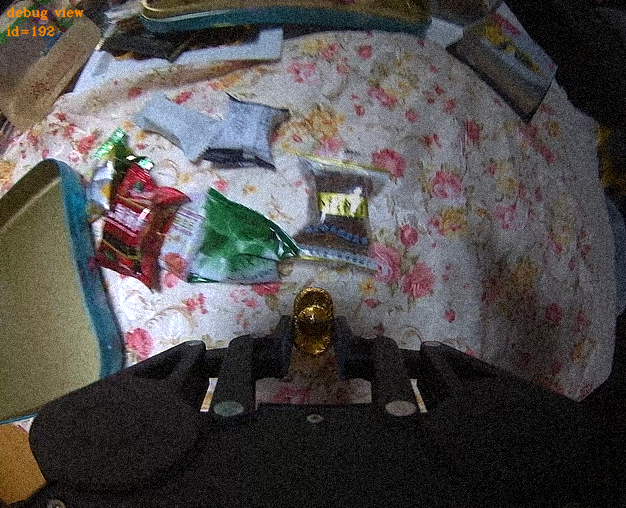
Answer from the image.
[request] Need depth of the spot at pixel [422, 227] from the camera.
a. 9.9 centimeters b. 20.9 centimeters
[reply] b
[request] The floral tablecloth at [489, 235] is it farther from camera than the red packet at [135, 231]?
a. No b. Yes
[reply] b
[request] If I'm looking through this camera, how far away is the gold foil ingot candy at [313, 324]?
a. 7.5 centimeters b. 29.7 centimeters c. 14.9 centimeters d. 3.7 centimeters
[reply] c
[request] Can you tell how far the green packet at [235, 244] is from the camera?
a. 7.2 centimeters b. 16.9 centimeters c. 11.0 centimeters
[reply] b
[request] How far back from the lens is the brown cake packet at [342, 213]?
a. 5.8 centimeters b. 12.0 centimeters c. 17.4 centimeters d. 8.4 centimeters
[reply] c
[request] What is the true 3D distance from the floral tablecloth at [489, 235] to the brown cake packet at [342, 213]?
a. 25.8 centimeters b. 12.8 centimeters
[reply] b
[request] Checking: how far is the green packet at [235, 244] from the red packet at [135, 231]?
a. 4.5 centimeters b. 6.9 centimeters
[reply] b
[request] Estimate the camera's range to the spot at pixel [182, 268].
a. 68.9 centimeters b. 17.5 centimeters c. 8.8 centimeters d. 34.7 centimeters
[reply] b
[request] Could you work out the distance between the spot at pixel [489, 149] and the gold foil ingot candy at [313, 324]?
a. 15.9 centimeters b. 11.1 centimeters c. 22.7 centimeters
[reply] c
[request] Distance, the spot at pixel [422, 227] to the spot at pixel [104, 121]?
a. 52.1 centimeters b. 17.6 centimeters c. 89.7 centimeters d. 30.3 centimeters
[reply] d
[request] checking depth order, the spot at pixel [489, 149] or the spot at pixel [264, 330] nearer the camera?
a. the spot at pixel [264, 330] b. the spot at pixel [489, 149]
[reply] a
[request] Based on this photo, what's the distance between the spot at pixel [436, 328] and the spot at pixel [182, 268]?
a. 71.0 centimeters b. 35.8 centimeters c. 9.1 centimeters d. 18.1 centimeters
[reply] d
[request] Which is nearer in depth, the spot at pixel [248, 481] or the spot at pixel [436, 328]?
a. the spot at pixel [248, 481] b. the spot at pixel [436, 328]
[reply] a
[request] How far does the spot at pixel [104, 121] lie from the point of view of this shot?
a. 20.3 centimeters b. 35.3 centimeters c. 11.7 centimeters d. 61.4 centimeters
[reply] a
